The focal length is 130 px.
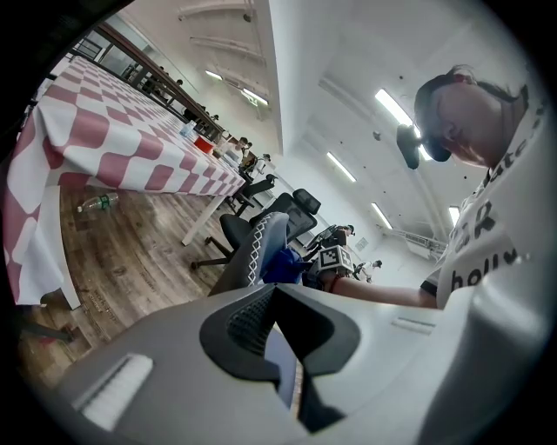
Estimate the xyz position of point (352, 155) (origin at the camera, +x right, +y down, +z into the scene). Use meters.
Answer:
(2.422, -2.067, 3.518)

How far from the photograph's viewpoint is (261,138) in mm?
4755

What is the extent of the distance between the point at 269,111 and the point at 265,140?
1.121m

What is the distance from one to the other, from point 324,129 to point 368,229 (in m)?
4.323

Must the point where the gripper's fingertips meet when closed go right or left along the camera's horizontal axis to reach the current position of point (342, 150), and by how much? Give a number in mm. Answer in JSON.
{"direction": "right", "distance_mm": 2196}

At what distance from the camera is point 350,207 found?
4862 millimetres

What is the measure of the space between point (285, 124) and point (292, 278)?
3566 mm

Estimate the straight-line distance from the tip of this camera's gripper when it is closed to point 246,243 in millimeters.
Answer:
62

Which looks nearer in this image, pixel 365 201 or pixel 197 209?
pixel 197 209

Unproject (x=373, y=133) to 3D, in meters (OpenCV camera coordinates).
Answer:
(1.744, -1.545, 1.731)

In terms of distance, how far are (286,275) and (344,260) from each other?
196 millimetres

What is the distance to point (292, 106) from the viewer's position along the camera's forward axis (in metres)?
2.346

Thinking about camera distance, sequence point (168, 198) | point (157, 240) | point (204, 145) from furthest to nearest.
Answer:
point (168, 198) > point (157, 240) > point (204, 145)

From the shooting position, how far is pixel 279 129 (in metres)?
3.062

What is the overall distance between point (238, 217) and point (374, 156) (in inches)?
151.55

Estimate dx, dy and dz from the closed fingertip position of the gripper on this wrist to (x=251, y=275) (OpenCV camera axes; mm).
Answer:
(-33, 5, 21)

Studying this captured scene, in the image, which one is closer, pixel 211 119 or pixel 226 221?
pixel 226 221

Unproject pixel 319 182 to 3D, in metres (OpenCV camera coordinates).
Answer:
(1.747, -1.475, 4.834)

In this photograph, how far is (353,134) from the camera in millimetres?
2808

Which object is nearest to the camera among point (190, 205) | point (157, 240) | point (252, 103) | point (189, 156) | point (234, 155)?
point (189, 156)

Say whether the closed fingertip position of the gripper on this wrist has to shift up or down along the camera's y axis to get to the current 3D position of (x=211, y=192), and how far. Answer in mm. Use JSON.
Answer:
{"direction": "up", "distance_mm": 201}

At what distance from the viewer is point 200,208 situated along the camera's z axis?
5.520ft

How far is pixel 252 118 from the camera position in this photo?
4.570m

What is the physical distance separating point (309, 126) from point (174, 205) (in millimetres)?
4654

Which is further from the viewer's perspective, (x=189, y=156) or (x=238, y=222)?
(x=238, y=222)

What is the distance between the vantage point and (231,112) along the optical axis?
4.507m

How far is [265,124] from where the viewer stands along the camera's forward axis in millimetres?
4612
